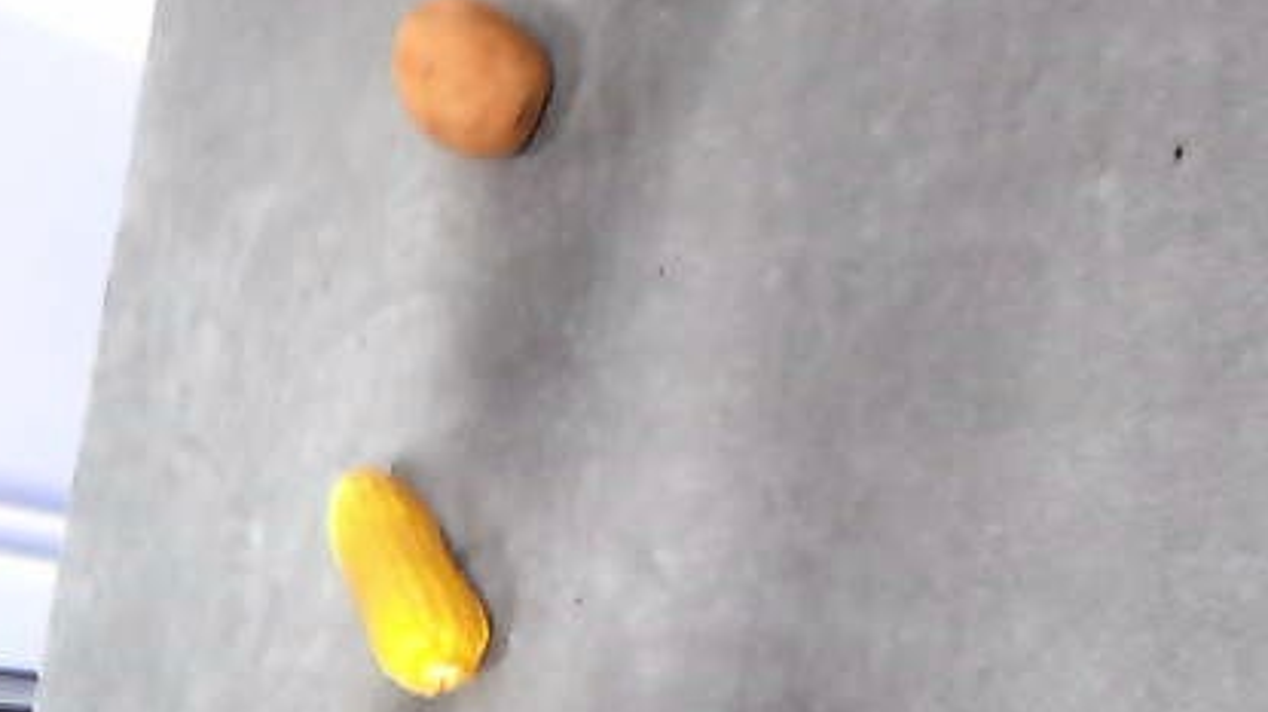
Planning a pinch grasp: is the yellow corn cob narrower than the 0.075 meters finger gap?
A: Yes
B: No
A
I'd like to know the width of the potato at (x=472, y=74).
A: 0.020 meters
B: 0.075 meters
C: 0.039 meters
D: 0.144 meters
B
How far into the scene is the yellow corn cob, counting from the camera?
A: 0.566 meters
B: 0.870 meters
A
